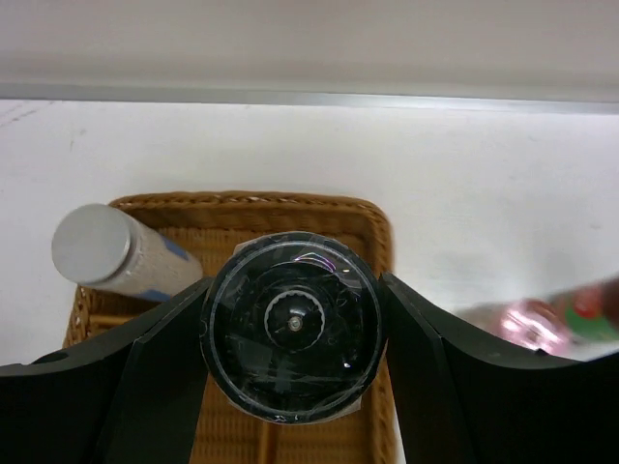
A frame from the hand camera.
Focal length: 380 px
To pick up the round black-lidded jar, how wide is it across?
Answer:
My estimate is 2.2 in.
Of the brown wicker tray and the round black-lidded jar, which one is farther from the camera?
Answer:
The brown wicker tray is more distant.
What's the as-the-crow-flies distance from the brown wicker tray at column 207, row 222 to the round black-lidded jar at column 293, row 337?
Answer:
My estimate is 12.1 in.
